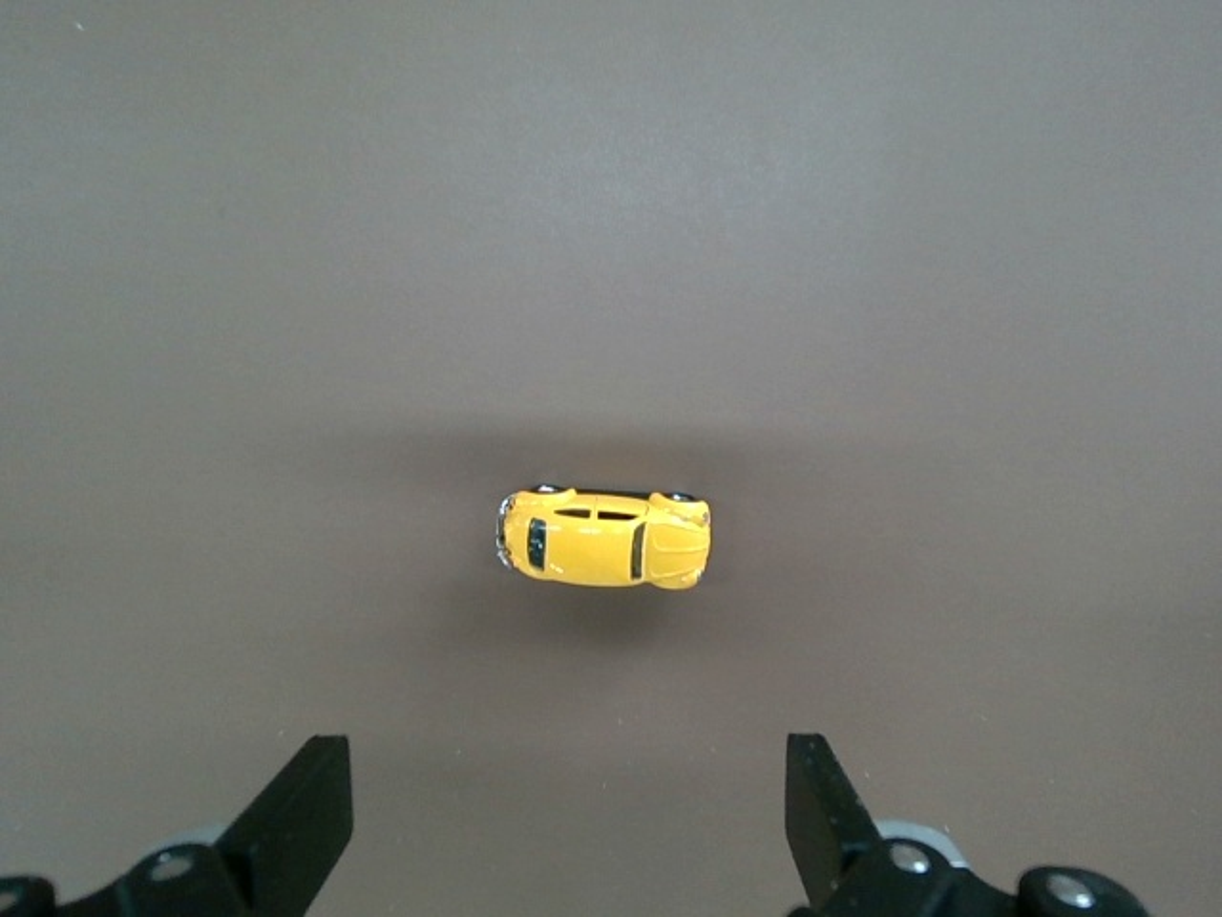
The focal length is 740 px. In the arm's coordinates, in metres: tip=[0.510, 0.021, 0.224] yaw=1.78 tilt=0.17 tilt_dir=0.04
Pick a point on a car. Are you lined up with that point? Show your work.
Car: at (606, 539)
Going straight down, the gripper lands at: (609, 472)
Gap right in the image ≈ -0.001 m
Gap up in the image ≈ -0.024 m
Image right, in the arm's axes = (cos(yaw), sin(yaw)) = (cos(1.78), sin(1.78)) = (-0.208, 0.978)
Image up, in the arm's axes = (-sin(yaw), cos(yaw)) = (-0.978, -0.208)
Move = gap right × image right + gap up × image up = -0.001 × (-0.208, 0.978) + (-0.024) × (-0.978, -0.208) = (0.024, 0.004) m
Target = tip + move = (0.510, 0.021) + (0.024, 0.004) = (0.534, 0.025) m
Length of the move = √(0.024² + 0.004²) = 0.024 m
Lined up (within 0.02 m)? 0.024 ≥ 0.02, so no
